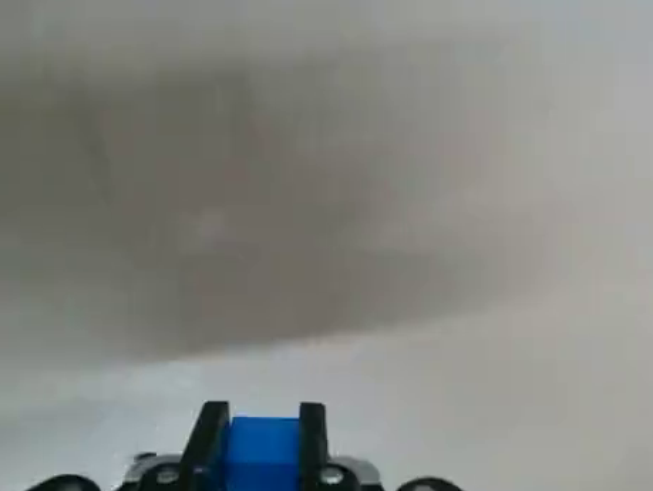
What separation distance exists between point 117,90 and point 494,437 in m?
0.21

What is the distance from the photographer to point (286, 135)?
0.19 meters

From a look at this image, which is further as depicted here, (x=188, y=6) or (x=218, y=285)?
(x=218, y=285)

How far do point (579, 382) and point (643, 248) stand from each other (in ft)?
0.21

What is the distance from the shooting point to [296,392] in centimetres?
22.4

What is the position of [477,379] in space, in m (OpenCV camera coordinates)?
(0.063, 0.056, 0.236)

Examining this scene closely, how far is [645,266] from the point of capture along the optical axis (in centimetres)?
23.0

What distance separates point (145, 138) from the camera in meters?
0.18

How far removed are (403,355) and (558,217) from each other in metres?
0.08

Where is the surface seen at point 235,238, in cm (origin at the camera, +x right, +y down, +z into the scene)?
(-3.3, -0.3, 19.9)

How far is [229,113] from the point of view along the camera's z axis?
0.603ft

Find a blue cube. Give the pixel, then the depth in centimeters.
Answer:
(263, 488), 12.9 centimeters

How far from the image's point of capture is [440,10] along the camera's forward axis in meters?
0.18

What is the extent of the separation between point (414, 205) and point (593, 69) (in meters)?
0.08

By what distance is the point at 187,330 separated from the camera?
0.21 meters

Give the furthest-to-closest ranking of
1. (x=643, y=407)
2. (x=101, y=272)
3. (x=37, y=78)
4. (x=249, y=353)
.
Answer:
(x=643, y=407), (x=249, y=353), (x=101, y=272), (x=37, y=78)

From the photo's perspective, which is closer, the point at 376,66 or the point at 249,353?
the point at 376,66

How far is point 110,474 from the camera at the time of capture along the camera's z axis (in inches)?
8.79
